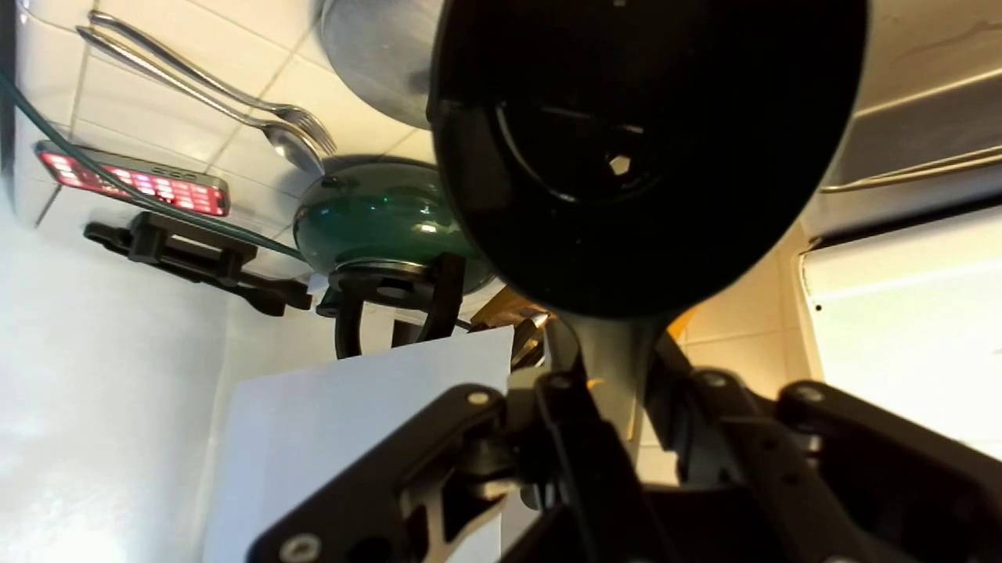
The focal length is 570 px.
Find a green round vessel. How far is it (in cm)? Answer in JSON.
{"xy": [373, 216], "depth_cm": 52.7}
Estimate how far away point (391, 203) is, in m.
0.520
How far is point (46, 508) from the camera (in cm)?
76.7
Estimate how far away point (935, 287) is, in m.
0.406
